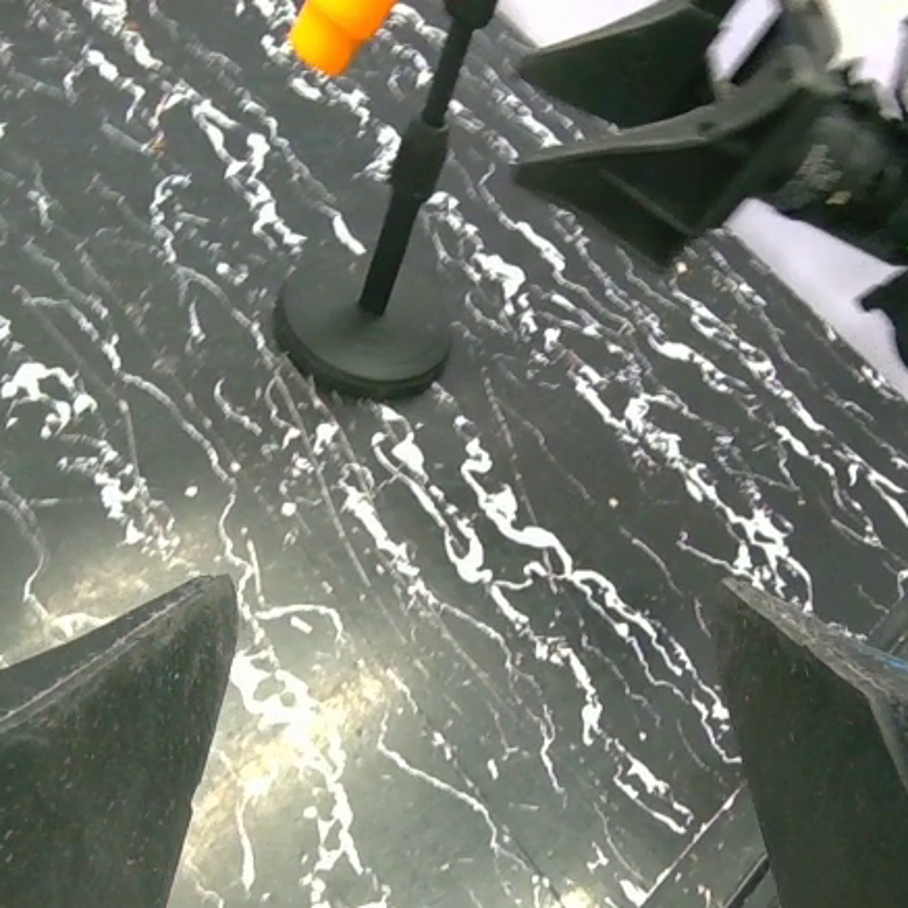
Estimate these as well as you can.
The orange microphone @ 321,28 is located 10.8 in from the end effector's fingertips.
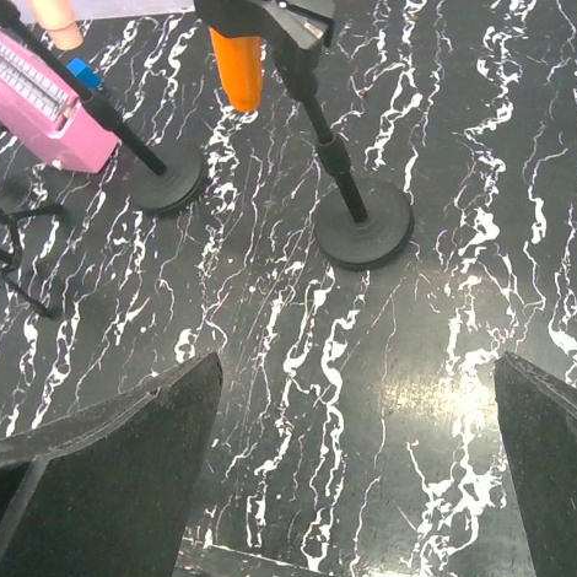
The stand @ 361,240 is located 14.6 in from the end effector's fingertips.
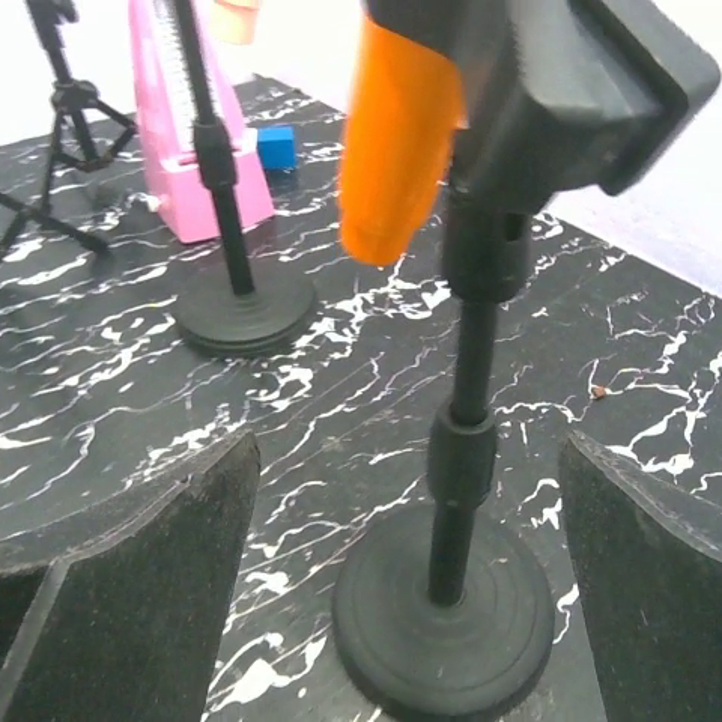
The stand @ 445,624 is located 6.6 in from the end effector's fingertips.
